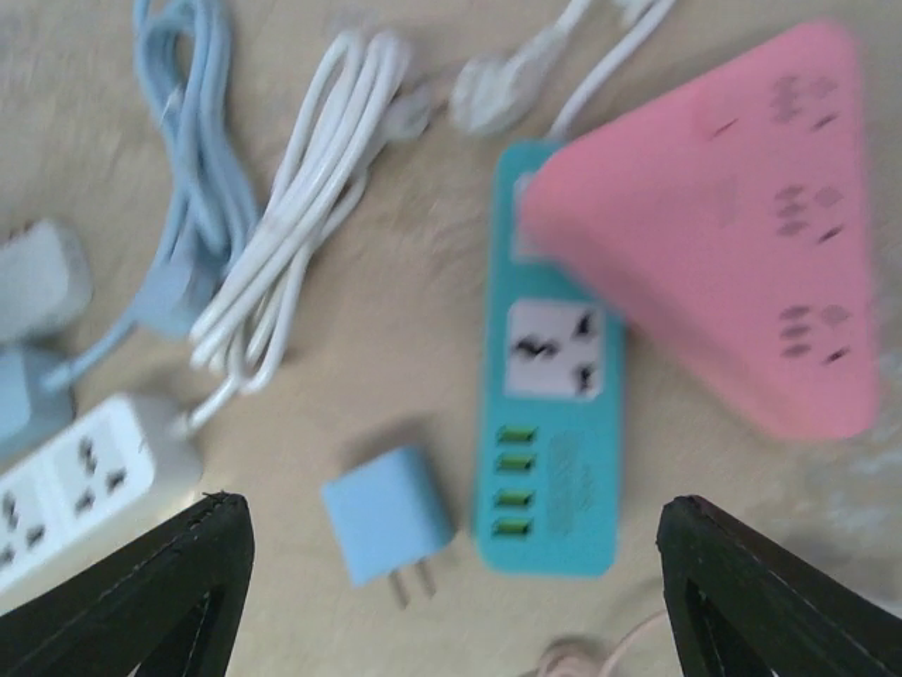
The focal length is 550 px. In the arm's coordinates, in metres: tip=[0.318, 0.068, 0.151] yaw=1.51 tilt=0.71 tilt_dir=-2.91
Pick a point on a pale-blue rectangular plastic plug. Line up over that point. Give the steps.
Pale-blue rectangular plastic plug: pixel (386, 511)
Where the gripper would land: (528, 493)
Gap right in the picture ≈ -0.057 m
Gap up in the picture ≈ -0.008 m
Picture right, in the arm's axes = (cos(yaw), sin(yaw)) = (cos(1.51), sin(1.51)) = (0.061, 0.998)
Picture up, in the arm's axes = (-sin(yaw), cos(yaw)) = (-0.998, 0.061)
Move = gap right * picture right + gap up * picture up = -0.057 * (0.061, 0.998) + (-0.008) * (-0.998, 0.061) = (0.005, -0.057) m
New position = tip + move = (0.318, 0.068) + (0.005, -0.057) = (0.323, 0.011) m
Length of the move = sqrt(0.005^2 + (-0.057)^2) = 0.057 m
Already lined up (within 0.02 m)? 0.057 >= 0.02, so no
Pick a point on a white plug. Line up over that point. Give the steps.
White plug: pixel (45, 274)
Where the gripper would land: (528, 493)
Gap right in the picture ≈ -0.261 m
Gap up in the picture ≈ 0.107 m
Picture right, in the arm's axes = (cos(yaw), sin(yaw)) = (cos(1.51), sin(1.51)) = (0.061, 0.998)
Picture up, in the arm's axes = (-sin(yaw), cos(yaw)) = (-0.998, 0.061)
Move = gap right * picture right + gap up * picture up = -0.261 * (0.061, 0.998) + 0.107 * (-0.998, 0.061) = (-0.123, -0.254) m
New position = tip + move = (0.318, 0.068) + (-0.123, -0.254) = (0.195, -0.186) m
Length of the move = sqrt((-0.123)^2 + (-0.254)^2) = 0.282 m
Already lined up (within 0.02 m)? 0.282 >= 0.02, so no
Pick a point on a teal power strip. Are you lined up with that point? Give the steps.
Teal power strip: pixel (553, 373)
Where the gripper would land: (528, 493)
Gap right in the picture ≈ 0.009 m
Gap up in the picture ≈ 0.043 m
Picture right, in the arm's axes = (cos(yaw), sin(yaw)) = (cos(1.51), sin(1.51)) = (0.061, 0.998)
Picture up, in the arm's axes = (-sin(yaw), cos(yaw)) = (-0.998, 0.061)
Move = gap right * picture right + gap up * picture up = 0.009 * (0.061, 0.998) + 0.043 * (-0.998, 0.061) = (-0.042, 0.012) m
New position = tip + move = (0.318, 0.068) + (-0.042, 0.012) = (0.276, 0.080) m
Length of the move = sqrt((-0.042)^2 + 0.012^2) = 0.044 m
Lined up (within 0.02 m)? 0.044 >= 0.02, so no
